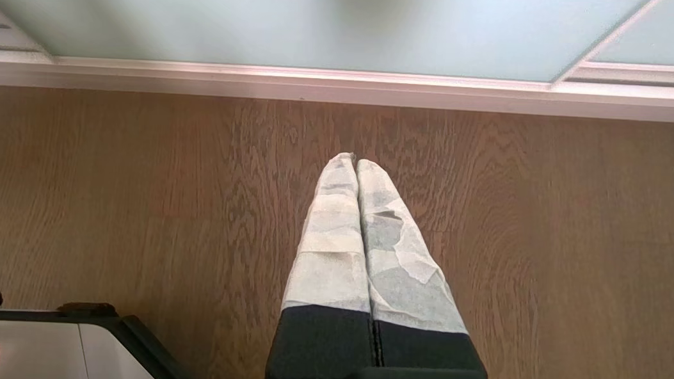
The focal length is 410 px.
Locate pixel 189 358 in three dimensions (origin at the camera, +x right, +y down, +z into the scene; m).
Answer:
(-0.229, 0.262, 0.622)

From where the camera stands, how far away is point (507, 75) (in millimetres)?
653

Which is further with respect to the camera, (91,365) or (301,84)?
(301,84)

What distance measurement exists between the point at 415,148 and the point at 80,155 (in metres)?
0.575

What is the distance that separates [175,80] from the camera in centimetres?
67.8

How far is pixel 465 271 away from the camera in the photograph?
0.673 meters

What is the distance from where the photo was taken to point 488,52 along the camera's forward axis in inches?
23.60

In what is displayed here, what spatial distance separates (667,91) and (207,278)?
2.611ft

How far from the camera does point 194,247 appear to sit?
65.9cm

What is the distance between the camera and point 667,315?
68.0 cm

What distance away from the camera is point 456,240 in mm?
682

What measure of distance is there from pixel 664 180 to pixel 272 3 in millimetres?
709

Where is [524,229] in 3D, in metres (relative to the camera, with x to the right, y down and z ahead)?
(0.309, 0.066, 0.692)

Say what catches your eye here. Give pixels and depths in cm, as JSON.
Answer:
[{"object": "floor", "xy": [95, 204], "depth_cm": 66.6}]

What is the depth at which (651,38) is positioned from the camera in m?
0.553

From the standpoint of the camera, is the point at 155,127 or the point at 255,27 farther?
the point at 155,127

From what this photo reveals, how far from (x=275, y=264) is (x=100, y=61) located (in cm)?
43.7

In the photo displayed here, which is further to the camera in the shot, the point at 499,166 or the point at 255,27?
the point at 499,166
